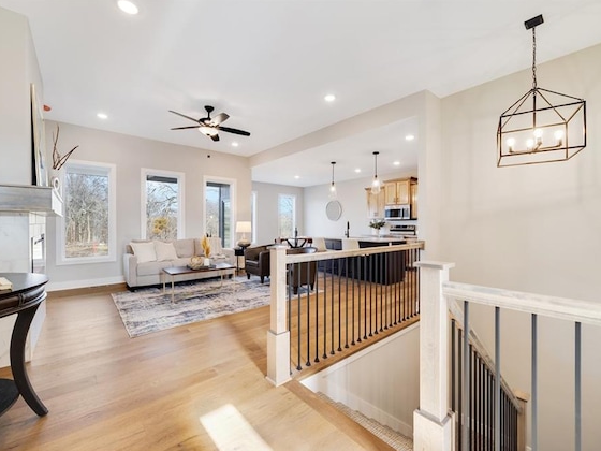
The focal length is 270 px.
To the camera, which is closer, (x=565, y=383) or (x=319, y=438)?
(x=319, y=438)

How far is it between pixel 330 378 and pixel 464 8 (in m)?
3.41

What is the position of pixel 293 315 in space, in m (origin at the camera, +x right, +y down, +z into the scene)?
(-0.09, 1.21, 3.71)

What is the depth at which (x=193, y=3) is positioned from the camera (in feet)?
7.33

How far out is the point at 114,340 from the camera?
9.38ft

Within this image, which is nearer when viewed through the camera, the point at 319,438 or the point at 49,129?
the point at 319,438

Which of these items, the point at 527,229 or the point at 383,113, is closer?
the point at 527,229

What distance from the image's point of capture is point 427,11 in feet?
7.49

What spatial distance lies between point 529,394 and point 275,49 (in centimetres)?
479

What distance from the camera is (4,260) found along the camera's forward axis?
2301mm

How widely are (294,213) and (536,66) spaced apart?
27.3ft

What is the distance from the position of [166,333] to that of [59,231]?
11.0 ft

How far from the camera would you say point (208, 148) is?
634cm

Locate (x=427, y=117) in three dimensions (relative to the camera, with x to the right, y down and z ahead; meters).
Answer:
(1.69, -1.43, 3.59)

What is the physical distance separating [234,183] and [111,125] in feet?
8.92

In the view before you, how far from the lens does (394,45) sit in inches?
107

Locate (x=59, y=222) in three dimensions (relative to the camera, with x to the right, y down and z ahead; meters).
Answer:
(-4.15, -0.05, 4.74)

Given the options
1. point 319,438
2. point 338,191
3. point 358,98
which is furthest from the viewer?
point 338,191

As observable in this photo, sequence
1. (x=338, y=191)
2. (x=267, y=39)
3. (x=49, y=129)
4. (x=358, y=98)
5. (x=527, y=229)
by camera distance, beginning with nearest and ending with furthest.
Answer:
(x=267, y=39) → (x=527, y=229) → (x=358, y=98) → (x=49, y=129) → (x=338, y=191)

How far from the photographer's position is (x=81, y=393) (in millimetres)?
1997

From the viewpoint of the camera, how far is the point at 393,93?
370 cm

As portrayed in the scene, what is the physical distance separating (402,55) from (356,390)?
3.58 metres

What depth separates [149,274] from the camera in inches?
191
